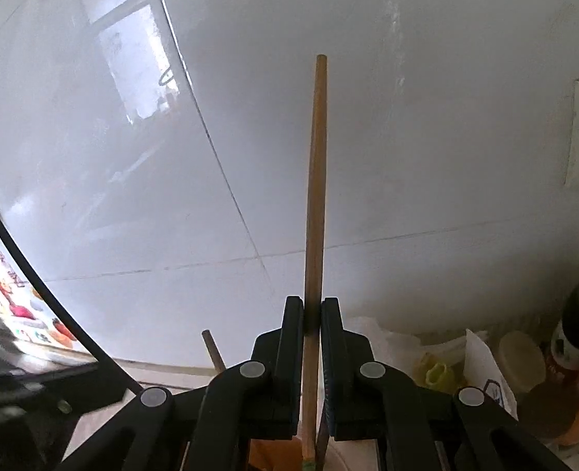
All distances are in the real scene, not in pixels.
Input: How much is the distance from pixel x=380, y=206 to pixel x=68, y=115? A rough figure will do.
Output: About 0.26 m.
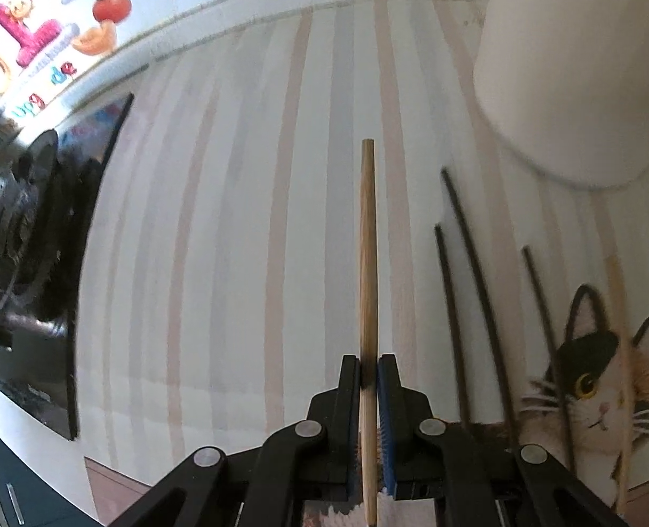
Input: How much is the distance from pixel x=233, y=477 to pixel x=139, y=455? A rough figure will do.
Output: About 0.21 m.
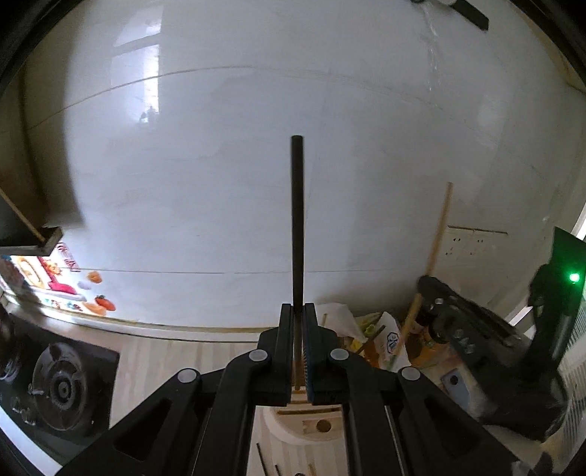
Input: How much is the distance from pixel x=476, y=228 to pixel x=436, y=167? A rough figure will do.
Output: About 0.21 m.
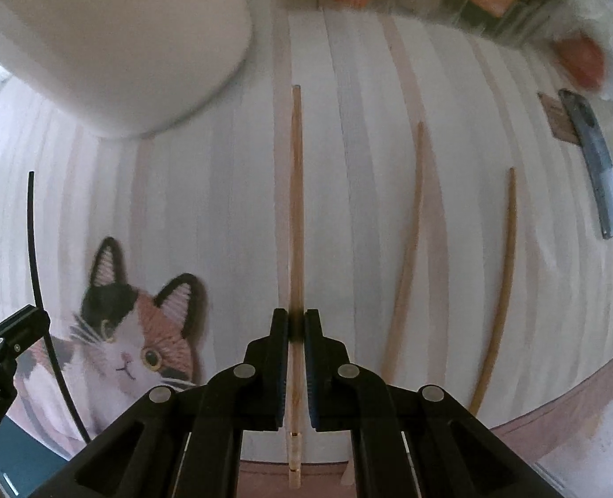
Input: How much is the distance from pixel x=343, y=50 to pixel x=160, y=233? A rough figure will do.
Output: About 0.17 m.
